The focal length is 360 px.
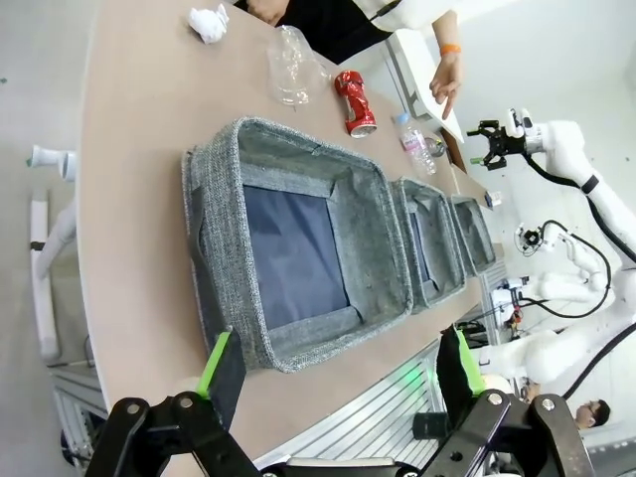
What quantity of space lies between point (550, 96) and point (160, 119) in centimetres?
429.2

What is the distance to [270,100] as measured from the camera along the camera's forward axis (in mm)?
485

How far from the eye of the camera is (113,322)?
9.77 inches

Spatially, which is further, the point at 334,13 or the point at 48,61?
the point at 48,61

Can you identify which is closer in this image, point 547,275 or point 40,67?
point 40,67

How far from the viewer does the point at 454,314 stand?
34.56 inches

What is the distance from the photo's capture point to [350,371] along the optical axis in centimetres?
47.4

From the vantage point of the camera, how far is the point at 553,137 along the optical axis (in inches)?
30.03

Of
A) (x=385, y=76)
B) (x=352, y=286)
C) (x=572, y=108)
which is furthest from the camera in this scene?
(x=572, y=108)

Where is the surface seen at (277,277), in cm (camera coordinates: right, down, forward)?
(-4.9, 3.8, 40.3)

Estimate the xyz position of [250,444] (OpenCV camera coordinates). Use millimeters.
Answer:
(-70, 200, 317)

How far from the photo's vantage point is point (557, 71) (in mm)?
2900

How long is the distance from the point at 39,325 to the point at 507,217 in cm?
399.2

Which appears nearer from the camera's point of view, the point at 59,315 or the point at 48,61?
the point at 59,315

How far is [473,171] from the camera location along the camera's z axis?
12.468ft

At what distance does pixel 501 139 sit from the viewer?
881mm

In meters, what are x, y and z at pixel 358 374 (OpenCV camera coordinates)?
(0.053, 0.185, 0.487)

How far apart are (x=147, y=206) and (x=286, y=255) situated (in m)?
0.178

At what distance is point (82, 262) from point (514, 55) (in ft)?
12.894

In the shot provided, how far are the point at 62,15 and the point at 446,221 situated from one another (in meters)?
1.615

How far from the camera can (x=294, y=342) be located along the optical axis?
0.393 metres

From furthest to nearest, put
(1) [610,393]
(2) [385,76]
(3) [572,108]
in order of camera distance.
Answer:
(3) [572,108], (1) [610,393], (2) [385,76]

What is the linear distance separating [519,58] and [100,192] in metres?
3.925
